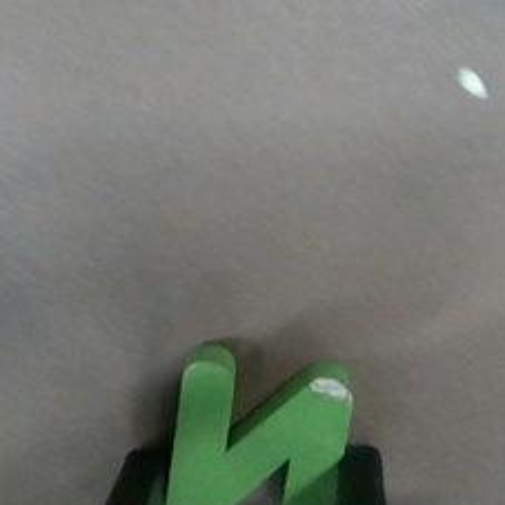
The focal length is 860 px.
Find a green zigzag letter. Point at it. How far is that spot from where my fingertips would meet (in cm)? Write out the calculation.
Where the fingertips would meet: at (251, 495), depth: about 16.4 cm
Green zigzag letter: at (294, 432), depth: about 14.7 cm
Ahead = object depth - fingertip depth = 14.7 - 16.4 = -1.7 cm
Right of the fingertips: about 0.9 cm
Down from the fingertips: about -1.7 cm
Straight-line distance = sqrt(ahead^2 + right^2 + down^2) = sqrt((-1.7)^2 + 0.9^2 + (-1.7)^2) = 2.6 cm
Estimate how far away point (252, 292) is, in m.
0.153
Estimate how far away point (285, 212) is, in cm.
15.1
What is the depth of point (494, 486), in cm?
15.6
